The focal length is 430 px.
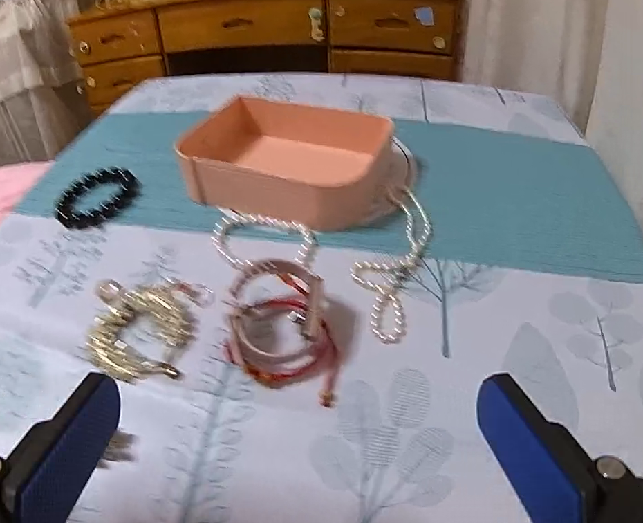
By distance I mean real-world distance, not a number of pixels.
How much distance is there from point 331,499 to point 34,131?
5.029ft

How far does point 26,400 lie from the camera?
22.6 centimetres

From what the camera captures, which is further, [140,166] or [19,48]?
[19,48]

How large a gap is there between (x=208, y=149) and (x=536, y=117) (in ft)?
1.371

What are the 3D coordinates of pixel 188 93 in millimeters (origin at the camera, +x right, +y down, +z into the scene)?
(-194, -248, 567)

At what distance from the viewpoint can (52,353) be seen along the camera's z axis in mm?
254

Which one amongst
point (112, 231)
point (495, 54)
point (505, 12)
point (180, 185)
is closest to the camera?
point (112, 231)

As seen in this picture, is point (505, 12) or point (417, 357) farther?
point (505, 12)

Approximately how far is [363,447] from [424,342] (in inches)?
3.15

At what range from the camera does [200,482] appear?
19.8 cm

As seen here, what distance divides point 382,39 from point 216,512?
1.104m

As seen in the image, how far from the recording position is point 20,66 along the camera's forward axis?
1.015 meters

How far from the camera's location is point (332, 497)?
0.631 feet

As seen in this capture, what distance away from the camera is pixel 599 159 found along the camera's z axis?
0.415m

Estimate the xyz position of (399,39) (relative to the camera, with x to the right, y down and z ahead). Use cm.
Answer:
(21.1, -58.0, 99.2)

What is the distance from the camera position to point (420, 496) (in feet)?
0.624

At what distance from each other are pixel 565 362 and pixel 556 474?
207 mm

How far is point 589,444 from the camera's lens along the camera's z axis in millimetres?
197

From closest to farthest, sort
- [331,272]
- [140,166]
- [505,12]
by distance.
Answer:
1. [331,272]
2. [140,166]
3. [505,12]

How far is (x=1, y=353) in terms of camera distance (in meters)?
0.251

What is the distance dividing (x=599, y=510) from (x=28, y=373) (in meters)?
0.321

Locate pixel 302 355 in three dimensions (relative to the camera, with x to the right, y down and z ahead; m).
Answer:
(-0.011, 0.058, 0.255)

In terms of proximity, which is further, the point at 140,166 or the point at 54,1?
the point at 54,1
